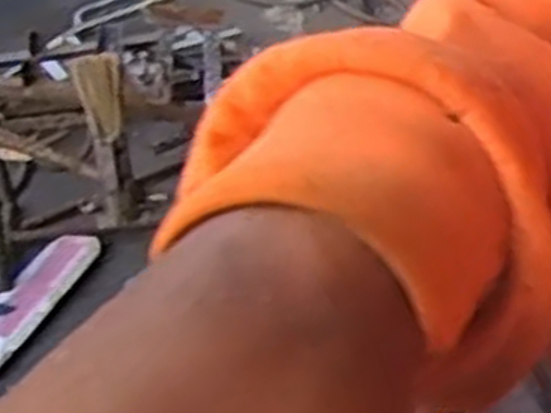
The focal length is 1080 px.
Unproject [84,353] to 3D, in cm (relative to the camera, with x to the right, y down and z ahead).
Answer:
(-3.0, 2.3, 17.8)

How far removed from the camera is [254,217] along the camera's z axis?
0.193m

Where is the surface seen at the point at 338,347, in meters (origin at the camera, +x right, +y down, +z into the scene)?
(0.010, 0.022, 0.174)

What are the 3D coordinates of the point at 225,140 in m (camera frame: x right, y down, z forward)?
(-0.011, -0.015, 0.244)

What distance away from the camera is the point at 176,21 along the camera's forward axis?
1.952 m

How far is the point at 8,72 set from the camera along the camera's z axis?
1.839 m

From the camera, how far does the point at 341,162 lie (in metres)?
0.199

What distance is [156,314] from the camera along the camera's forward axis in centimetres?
18.0

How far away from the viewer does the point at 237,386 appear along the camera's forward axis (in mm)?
170

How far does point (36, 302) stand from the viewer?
5.887ft

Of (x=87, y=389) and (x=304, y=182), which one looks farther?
(x=304, y=182)

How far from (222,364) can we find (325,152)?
0.162 ft

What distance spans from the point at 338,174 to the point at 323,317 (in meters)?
0.031

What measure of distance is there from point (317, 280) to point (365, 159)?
2.9 centimetres

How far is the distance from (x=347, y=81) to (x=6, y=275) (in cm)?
169.5

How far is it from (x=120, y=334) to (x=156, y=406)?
16mm

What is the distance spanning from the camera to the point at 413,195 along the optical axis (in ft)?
0.637

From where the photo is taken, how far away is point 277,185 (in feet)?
0.645

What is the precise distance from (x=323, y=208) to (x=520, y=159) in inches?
1.63
